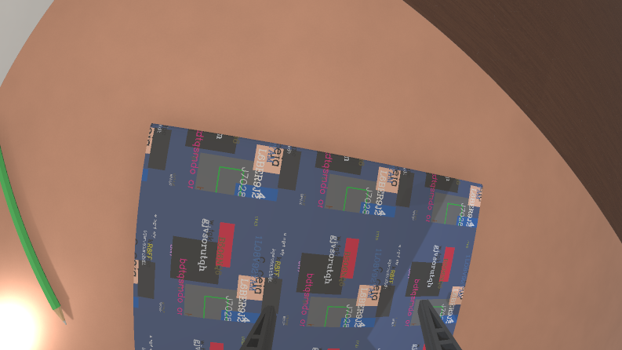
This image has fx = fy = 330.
**If the end effector wanted to touch the pencil, how should it shift along each of its own axes? Report lengths in m.**
Travel 0.197 m to the left, 0.011 m up and 0.016 m forward.

**would 0.069 m of forward travel leave the gripper short of the book**
No

**Next target the spot at x=32, y=240: what gripper-frame move gets the fingertips there? Report lengths in m.**
0.197 m to the left, 0.008 m up and 0.021 m forward from the fingertips.

**Does the book lie on the left-hand or right-hand side of the gripper?**
I'd say left.

**In the wrist cam, what up/down offset separates the end effector's pointing axis from the spot at x=271, y=82? Report lengths in m.**
Nudge it 0.071 m up.

**How far do I shift left or right to line up with the spot at x=278, y=278? Report lengths in m.**
Should be 0.037 m to the left.

**How much farther forward along the gripper's pointing direction is the spot at x=278, y=278 than the fingertips? Report lengths in m.**
That'd be 0.044 m.

